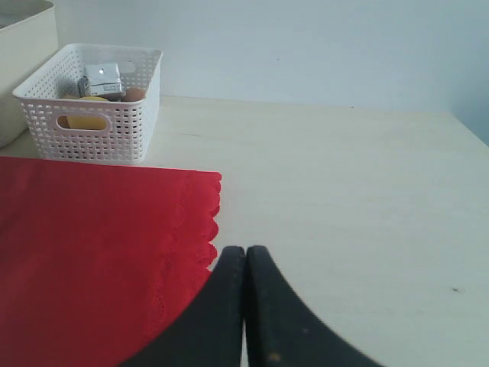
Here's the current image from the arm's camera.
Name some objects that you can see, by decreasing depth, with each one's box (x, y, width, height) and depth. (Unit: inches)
- brown round object: [121, 88, 25, 14]; 22.6 in
- beige fabric bin: [0, 0, 58, 147]; 19.4 in
- white plastic basket: [13, 44, 150, 120]; 18.2 in
- brown round object: [57, 116, 13, 12]; 17.7 in
- yellow object: [67, 96, 41, 34]; 17.7 in
- red cloth: [0, 158, 221, 209]; 13.3 in

